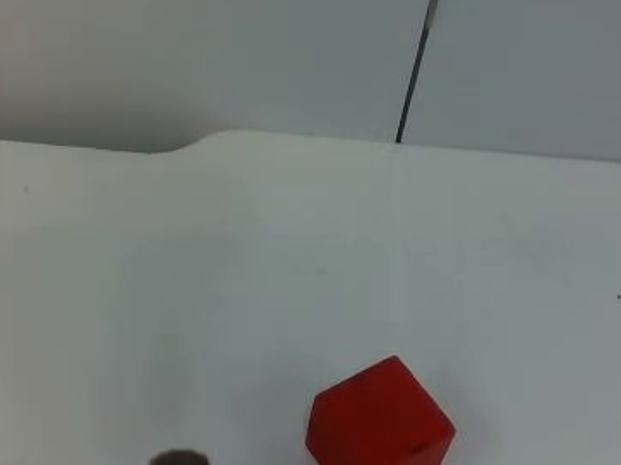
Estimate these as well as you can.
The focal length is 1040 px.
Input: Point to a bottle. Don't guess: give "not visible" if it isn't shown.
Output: not visible
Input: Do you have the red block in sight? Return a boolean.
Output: True
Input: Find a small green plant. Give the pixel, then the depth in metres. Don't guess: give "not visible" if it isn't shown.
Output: not visible
